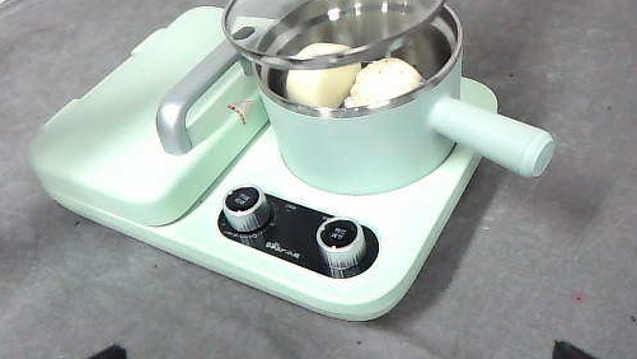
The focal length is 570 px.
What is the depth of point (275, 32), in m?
0.44
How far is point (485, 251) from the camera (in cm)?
45.9
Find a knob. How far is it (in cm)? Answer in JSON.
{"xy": [247, 210], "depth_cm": 42.6}
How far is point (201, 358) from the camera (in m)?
0.44
